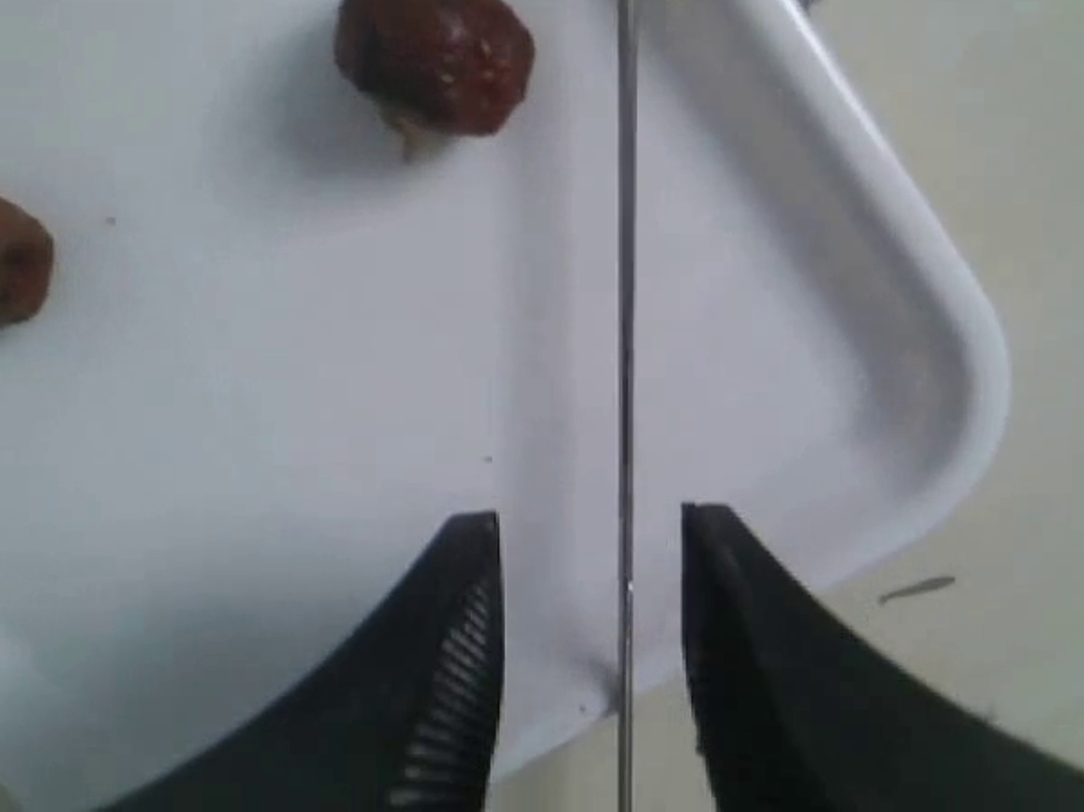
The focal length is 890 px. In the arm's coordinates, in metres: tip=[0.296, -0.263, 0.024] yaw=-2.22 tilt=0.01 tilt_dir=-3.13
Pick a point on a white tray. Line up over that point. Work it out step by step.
White tray: at (272, 396)
Spot straight below the gripper: (584, 450)
Offset right in the picture ~ -0.052 m
Offset up in the picture ~ 0.009 m
Picture right, in the arm's axes = (cos(yaw), sin(yaw)) = (cos(-2.22), sin(-2.22)) = (-0.605, -0.797)
Picture up, in the arm's axes = (-sin(yaw), cos(yaw)) = (0.797, -0.605)
Move = offset right * picture right + offset up * picture up = -0.052 * (-0.605, -0.797) + 0.009 * (0.797, -0.605) = (0.039, 0.036) m
Goal = tip + move = (0.296, -0.263) + (0.039, 0.036) = (0.335, -0.227) m
Distance to move = sqrt(0.039**2 + 0.036**2) = 0.053 m
Already lined up (within 0.02 m)? 0.053 >= 0.02, so no
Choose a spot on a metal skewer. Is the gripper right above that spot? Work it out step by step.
Metal skewer: at (625, 304)
Spot straight below the gripper: (584, 450)
Offset right in the picture ~ 0.006 m
Offset up in the picture ~ 0.026 m
Picture right, in the arm's axes = (cos(yaw), sin(yaw)) = (cos(-2.22), sin(-2.22)) = (-0.605, -0.797)
Picture up, in the arm's axes = (-sin(yaw), cos(yaw)) = (0.797, -0.605)
Move = offset right * picture right + offset up * picture up = 0.006 * (-0.605, -0.797) + 0.026 * (0.797, -0.605) = (0.017, -0.021) m
Goal = tip + move = (0.296, -0.263) + (0.017, -0.021) = (0.313, -0.284) m
Distance to move = sqrt(0.017**2 + (-0.021)**2) = 0.027 m
Lined up (within 0.02 m)? 0.027 >= 0.02, so no
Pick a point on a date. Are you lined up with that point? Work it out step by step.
Date: at (435, 44)
Spot straight below the gripper: (584, 450)
Offset right in the picture ~ -0.019 m
Offset up in the picture ~ 0.067 m
Picture right, in the arm's axes = (cos(yaw), sin(yaw)) = (cos(-2.22), sin(-2.22)) = (-0.605, -0.797)
Picture up, in the arm's axes = (-sin(yaw), cos(yaw)) = (0.797, -0.605)
Move = offset right * picture right + offset up * picture up = -0.019 * (-0.605, -0.797) + 0.067 * (0.797, -0.605) = (0.065, -0.025) m
Goal = tip + move = (0.296, -0.263) + (0.065, -0.025) = (0.361, -0.288) m
Distance to move = sqrt(0.065**2 + (-0.025)**2) = 0.070 m
Lined up (within 0.02 m)? 0.070 >= 0.02, so no
